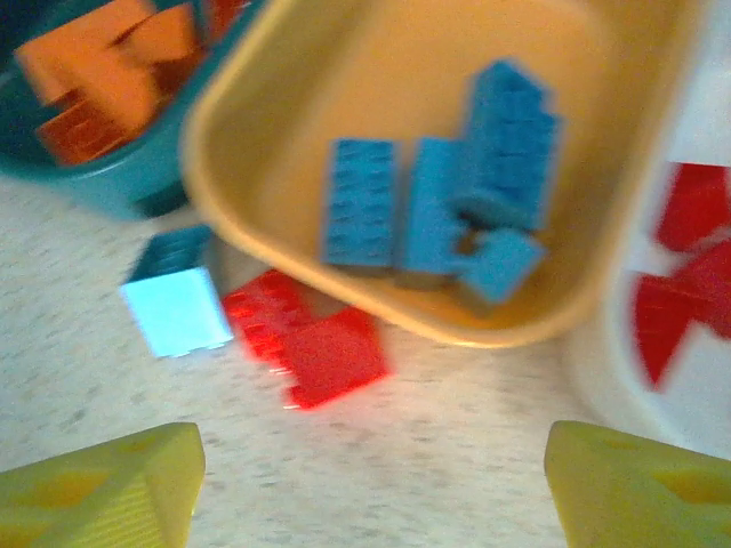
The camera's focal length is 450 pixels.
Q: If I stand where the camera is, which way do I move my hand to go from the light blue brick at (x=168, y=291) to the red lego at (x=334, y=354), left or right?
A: Right.
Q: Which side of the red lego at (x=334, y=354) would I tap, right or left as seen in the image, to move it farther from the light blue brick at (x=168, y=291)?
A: Left.
